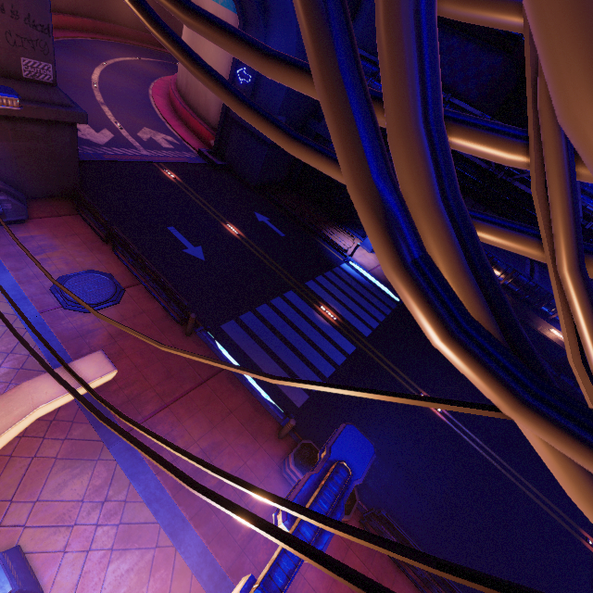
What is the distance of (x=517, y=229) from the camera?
1.34m

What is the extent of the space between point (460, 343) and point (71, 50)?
45693mm

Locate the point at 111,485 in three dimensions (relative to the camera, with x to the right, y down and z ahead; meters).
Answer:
(-4.48, 4.59, 7.18)

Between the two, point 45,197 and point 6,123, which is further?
point 45,197

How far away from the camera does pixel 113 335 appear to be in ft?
32.7

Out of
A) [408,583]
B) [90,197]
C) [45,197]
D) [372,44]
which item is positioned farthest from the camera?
[372,44]

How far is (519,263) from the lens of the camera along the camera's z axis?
1589cm

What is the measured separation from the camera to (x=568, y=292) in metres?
1.08

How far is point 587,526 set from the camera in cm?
1246

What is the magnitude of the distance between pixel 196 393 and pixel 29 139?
11.9 m

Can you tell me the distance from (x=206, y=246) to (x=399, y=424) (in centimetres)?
1267

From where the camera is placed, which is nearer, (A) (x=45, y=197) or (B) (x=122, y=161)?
(A) (x=45, y=197)

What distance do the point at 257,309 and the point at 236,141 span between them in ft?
52.6

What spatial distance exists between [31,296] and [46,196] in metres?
6.26

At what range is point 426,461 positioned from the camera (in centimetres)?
1157

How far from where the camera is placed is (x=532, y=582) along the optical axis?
9812 millimetres

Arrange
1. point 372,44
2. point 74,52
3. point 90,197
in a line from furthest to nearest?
point 74,52
point 372,44
point 90,197

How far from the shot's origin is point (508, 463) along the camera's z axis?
13.2 metres

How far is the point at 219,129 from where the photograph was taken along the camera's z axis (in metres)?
24.1

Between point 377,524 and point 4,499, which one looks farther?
point 377,524

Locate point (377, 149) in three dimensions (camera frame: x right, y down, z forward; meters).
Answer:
(0.20, -0.36, 0.72)

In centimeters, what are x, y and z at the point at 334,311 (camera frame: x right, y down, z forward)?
(211, 84, 1623)

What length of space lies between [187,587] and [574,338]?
887cm
